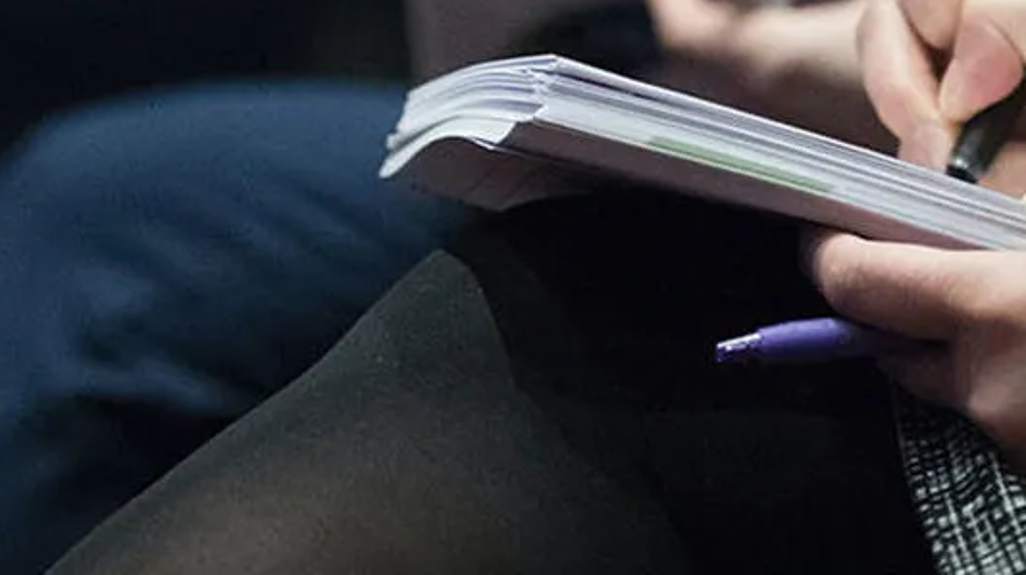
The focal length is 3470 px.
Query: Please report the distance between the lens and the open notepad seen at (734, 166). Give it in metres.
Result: Estimated at 0.795 metres.
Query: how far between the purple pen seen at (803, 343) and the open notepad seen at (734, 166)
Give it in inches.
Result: Estimated: 1.9 inches.
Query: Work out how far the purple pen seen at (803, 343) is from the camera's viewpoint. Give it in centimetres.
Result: Roughly 81.4 centimetres from the viewpoint.
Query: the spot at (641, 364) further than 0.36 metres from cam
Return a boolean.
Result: True
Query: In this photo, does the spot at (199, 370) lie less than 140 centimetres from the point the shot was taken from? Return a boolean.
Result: True
